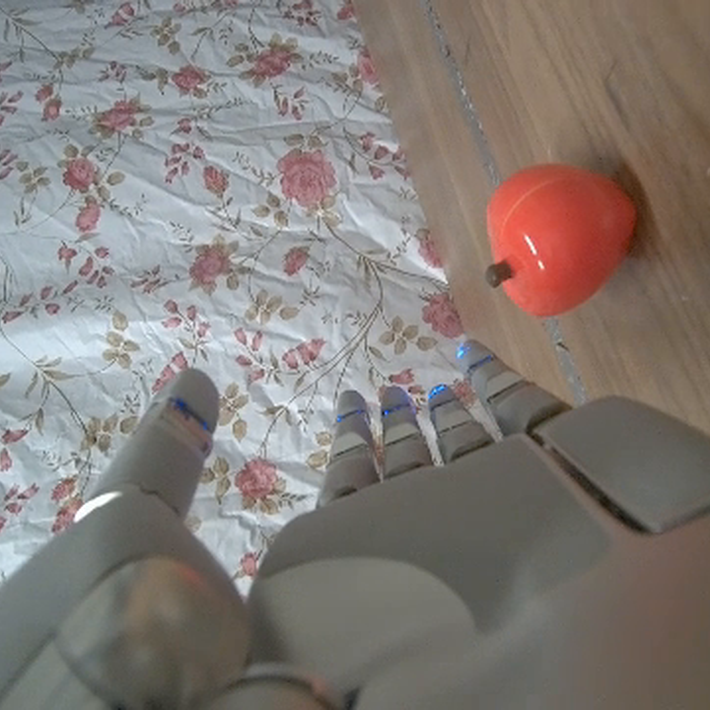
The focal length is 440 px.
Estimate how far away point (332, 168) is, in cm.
61.9
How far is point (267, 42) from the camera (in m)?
0.672
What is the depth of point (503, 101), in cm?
26.8
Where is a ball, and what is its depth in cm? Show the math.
Location: (561, 235)
Opposite edges: (495, 190), (610, 276)
Span in the image = √((610 − 495)² + (276 − 190)²) = 144 px
Actual span ≈ 5.7 cm
Distance = focal length × actual span / span in the image = 440 × 5.7 / 144 = 17.4 cm
